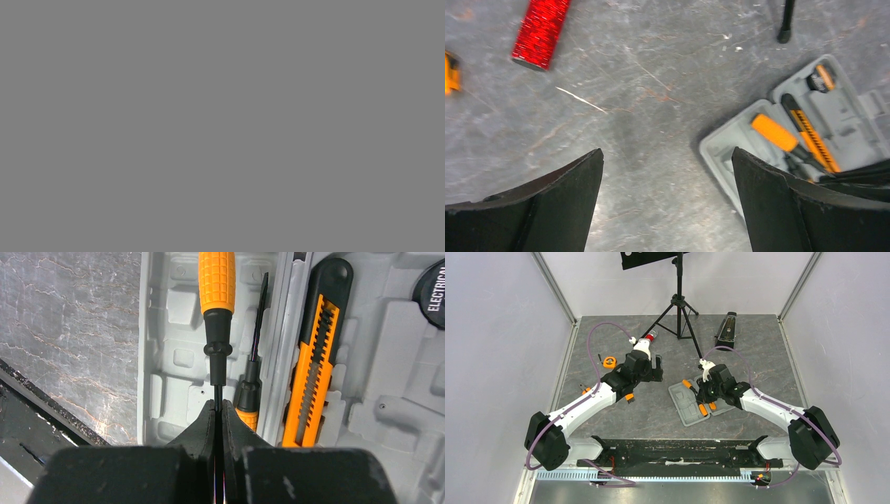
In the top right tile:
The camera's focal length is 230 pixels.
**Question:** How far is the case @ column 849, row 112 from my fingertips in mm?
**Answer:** 345 millimetres in a straight line.

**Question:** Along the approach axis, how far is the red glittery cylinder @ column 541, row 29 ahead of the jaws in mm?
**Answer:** Approximately 167 millimetres.

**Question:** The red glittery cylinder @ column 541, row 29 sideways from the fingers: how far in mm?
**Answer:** My estimate is 145 millimetres left.

